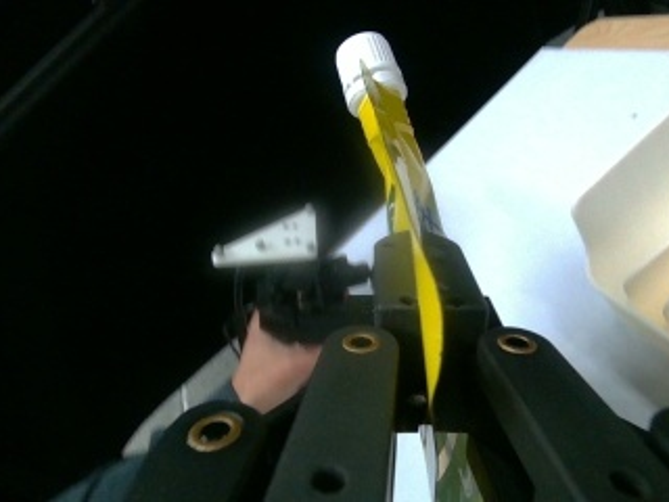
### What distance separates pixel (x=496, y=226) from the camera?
16.2 in

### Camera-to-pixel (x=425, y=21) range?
44.2 in

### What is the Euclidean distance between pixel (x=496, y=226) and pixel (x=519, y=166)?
3.1 in

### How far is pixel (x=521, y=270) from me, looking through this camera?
14.3 in

